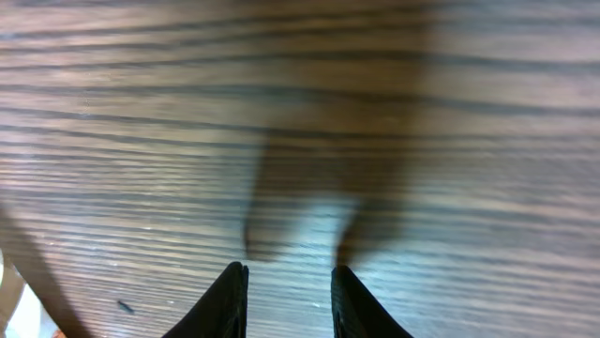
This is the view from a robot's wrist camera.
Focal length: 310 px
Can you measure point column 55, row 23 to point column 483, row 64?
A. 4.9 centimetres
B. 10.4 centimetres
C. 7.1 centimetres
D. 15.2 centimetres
B
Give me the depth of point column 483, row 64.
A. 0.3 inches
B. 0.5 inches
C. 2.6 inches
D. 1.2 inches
C
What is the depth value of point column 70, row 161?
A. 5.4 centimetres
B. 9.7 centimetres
B
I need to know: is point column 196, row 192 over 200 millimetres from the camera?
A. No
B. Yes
A
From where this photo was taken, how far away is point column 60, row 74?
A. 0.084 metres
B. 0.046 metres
A
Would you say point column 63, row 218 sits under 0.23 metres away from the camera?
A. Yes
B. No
A
